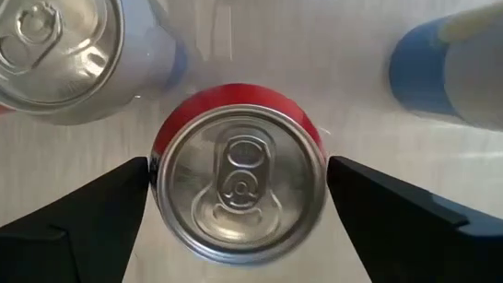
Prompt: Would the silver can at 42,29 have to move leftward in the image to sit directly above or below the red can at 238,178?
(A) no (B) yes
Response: (A)

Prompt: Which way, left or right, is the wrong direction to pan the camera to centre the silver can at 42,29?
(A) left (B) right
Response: (B)

